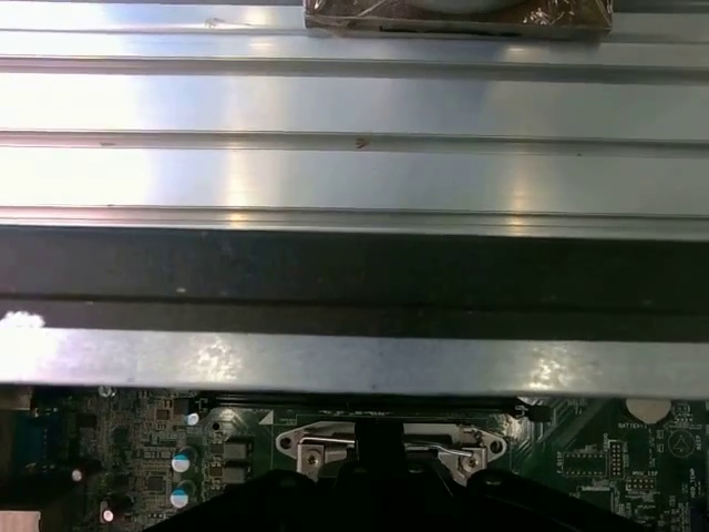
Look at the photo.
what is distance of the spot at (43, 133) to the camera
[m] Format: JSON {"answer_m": 0.230}
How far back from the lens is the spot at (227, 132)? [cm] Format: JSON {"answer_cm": 23.2}
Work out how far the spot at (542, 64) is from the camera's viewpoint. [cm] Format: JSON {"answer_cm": 23.1}
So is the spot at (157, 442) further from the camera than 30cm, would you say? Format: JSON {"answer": false}
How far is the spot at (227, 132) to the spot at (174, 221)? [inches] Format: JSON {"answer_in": 2.1}
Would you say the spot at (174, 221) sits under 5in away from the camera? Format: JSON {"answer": false}
